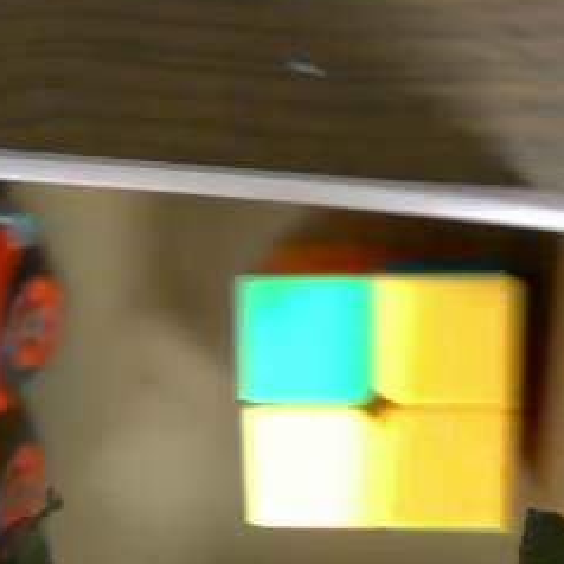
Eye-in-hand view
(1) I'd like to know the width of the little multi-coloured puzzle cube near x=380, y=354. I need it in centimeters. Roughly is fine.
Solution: 5 cm.
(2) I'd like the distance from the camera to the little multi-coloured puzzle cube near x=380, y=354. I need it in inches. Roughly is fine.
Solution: 6 in.
